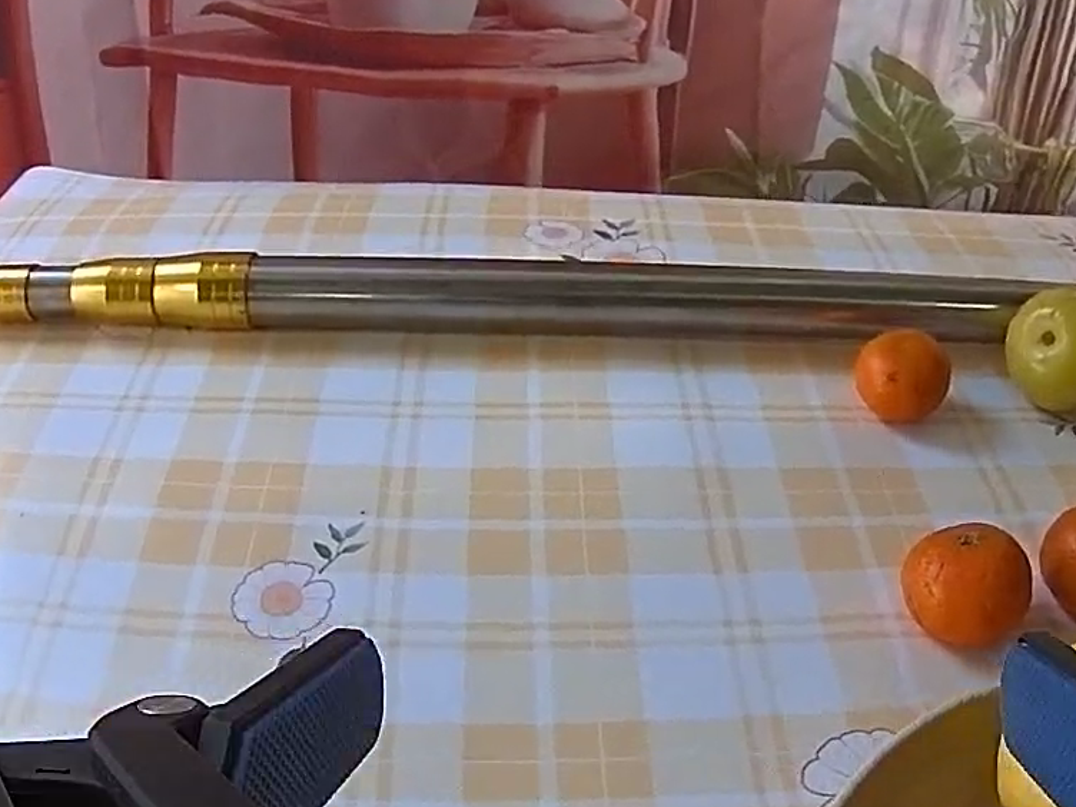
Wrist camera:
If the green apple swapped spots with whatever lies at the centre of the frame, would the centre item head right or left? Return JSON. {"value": "right"}
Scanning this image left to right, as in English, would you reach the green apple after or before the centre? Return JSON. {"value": "after"}
